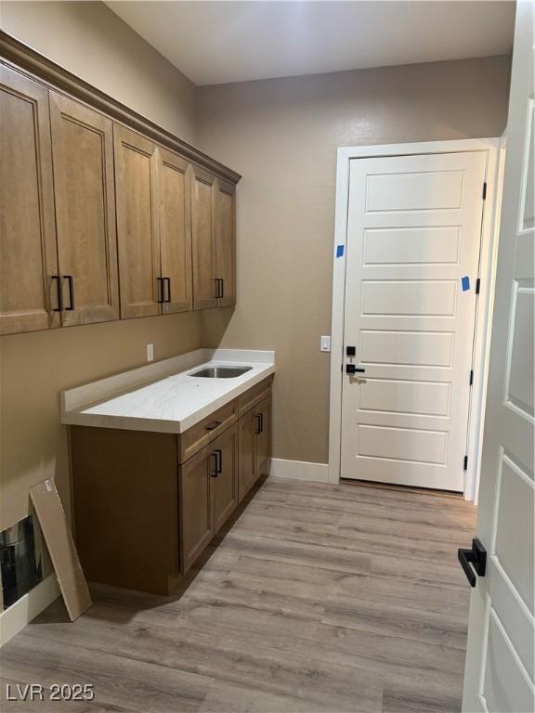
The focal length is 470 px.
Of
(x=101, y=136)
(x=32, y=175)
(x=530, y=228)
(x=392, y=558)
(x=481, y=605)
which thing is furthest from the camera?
(x=392, y=558)

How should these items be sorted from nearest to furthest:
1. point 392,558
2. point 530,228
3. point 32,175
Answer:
point 530,228 < point 32,175 < point 392,558

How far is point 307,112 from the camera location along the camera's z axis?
11.3 feet

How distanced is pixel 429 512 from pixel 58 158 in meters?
3.05

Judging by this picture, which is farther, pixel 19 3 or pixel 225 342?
pixel 225 342

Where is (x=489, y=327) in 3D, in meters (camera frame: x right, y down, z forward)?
(1.53, -0.20, 3.26)

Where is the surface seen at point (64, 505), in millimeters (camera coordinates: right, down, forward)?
(-1025, 753, 2396)

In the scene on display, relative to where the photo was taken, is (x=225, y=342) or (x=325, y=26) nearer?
(x=325, y=26)

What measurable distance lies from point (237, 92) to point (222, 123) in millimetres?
246

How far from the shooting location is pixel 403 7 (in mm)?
2578

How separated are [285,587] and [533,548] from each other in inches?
73.4

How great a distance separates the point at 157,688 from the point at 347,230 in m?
2.94

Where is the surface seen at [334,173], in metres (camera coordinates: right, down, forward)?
(0.49, -1.34, 3.47)

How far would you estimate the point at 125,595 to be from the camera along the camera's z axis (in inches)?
94.0

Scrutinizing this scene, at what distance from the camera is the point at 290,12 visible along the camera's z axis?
2639 millimetres

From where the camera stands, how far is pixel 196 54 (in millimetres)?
3131

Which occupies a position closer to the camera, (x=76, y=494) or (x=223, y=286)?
(x=76, y=494)

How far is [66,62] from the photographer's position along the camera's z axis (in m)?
2.30

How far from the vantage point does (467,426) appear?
3.46 meters

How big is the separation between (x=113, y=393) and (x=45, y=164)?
51.2 inches

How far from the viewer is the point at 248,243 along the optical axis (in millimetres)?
3729

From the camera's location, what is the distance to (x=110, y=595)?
2387 millimetres

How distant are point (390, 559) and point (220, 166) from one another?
2761 mm
